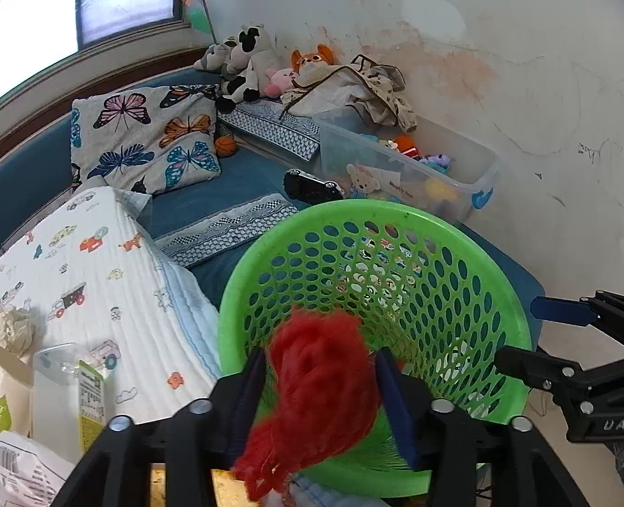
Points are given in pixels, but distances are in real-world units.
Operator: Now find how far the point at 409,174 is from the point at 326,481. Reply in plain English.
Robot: It's about 55.3 centimetres.
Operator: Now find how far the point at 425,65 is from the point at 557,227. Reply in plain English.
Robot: It's about 57.6 centimetres.
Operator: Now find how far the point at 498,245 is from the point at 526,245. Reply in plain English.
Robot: It's about 9.3 centimetres.
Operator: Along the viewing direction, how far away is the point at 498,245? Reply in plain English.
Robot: Maybe 72.5 centimetres.
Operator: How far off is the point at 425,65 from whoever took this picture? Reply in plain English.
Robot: It's roughly 62.4 centimetres from the lens.
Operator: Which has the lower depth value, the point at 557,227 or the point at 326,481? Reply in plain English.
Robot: Closer: the point at 326,481
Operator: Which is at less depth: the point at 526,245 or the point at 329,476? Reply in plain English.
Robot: The nearer one is the point at 329,476.
